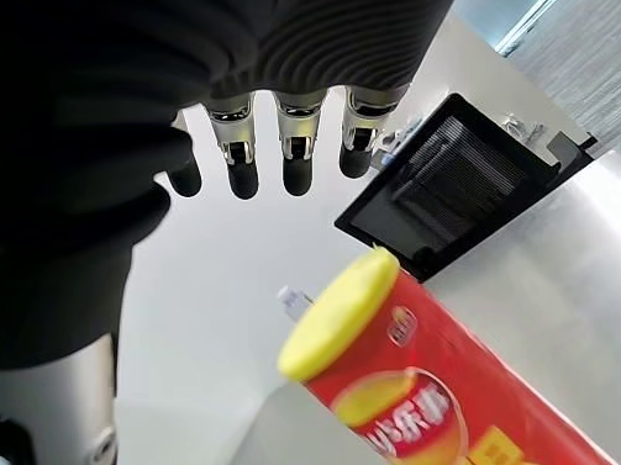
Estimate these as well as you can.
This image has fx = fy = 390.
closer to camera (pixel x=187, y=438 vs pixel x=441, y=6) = pixel x=441, y=6
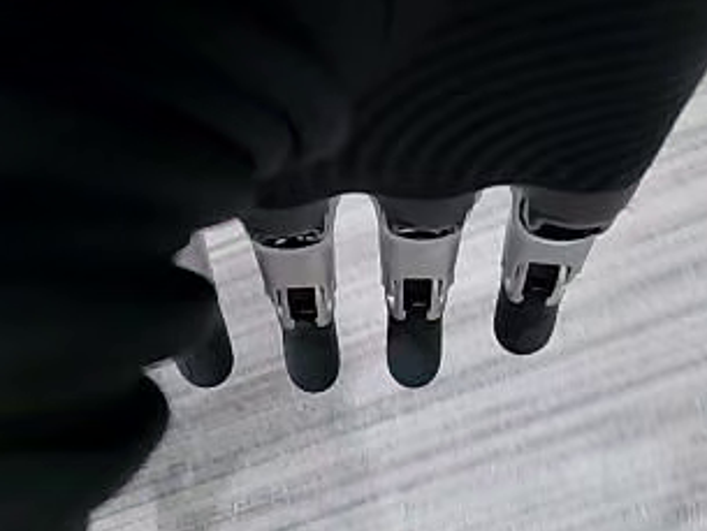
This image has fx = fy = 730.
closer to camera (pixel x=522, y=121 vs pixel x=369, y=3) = pixel x=369, y=3
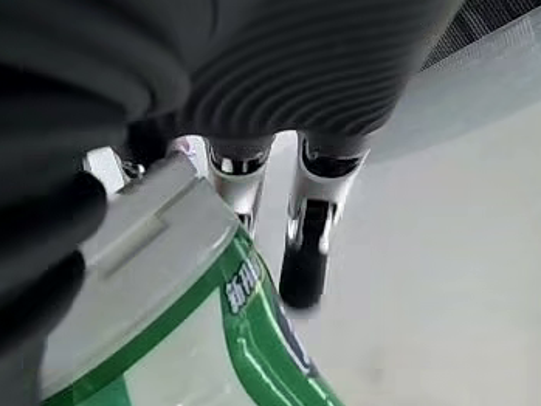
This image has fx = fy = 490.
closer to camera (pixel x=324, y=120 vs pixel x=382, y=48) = pixel x=382, y=48
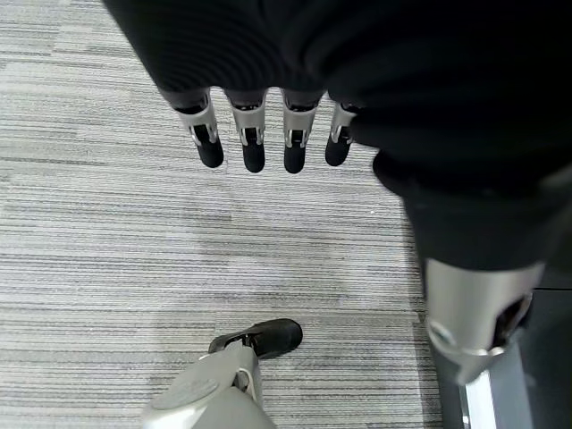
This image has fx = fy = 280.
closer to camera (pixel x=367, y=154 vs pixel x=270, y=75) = pixel x=270, y=75
